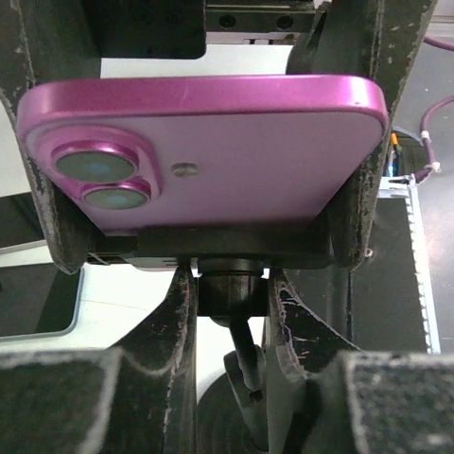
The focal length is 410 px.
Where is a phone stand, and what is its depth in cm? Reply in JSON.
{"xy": [212, 248], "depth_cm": 11.7}
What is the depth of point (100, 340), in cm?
34.2
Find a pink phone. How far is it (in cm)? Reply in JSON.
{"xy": [202, 152], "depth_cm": 7.9}
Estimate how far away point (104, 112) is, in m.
0.07
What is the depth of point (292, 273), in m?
0.37
